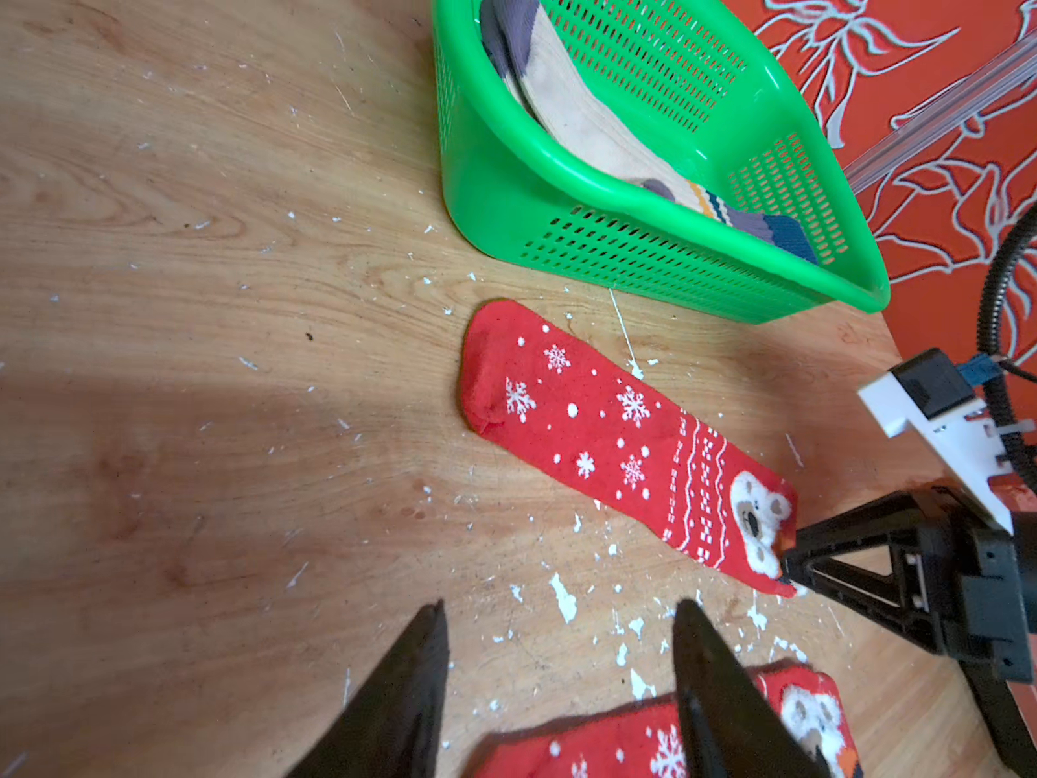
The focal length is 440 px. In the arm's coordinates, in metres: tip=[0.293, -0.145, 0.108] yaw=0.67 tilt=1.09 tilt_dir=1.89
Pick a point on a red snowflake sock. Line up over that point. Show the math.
Red snowflake sock: at (549, 400)
Going straight down, the gripper lands at: (419, 631)
Gap right in the picture ≈ 0.054 m
Gap up in the picture ≈ 0.102 m
Picture right, in the arm's axes = (cos(yaw), sin(yaw)) = (cos(0.67), sin(0.67)) = (0.784, 0.621)
Picture up, in the arm's axes = (-sin(yaw), cos(yaw)) = (-0.621, 0.784)
Move = gap right · picture right + gap up · picture up = 0.054 · (0.784, 0.621) + 0.102 · (-0.621, 0.784) = (-0.021, 0.114) m
New position = tip + move = (0.293, -0.145) + (-0.021, 0.114) = (0.272, -0.031) m
Distance to move = √((-0.021)² + 0.114²) = 0.116 m
Lined up already (within 0.02 m)? 0.116 ≥ 0.02, so no
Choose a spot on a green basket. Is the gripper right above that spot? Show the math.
Green basket: at (670, 60)
Going straight down, the gripper lands at: (419, 631)
Gap right in the picture ≈ 0.135 m
Gap up in the picture ≈ 0.401 m
Picture right, in the arm's axes = (cos(yaw), sin(yaw)) = (cos(0.67), sin(0.67)) = (0.784, 0.621)
Picture up, in the arm's axes = (-sin(yaw), cos(yaw)) = (-0.621, 0.784)
Move = gap right · picture right + gap up · picture up = 0.135 · (0.784, 0.621) + 0.401 · (-0.621, 0.784) = (-0.143, 0.398) m
New position = tip + move = (0.293, -0.145) + (-0.143, 0.398) = (0.150, 0.253) m
Distance to move = √((-0.143)² + 0.398²) = 0.423 m
Lined up (within 0.02 m)? 0.423 ≥ 0.02, so no
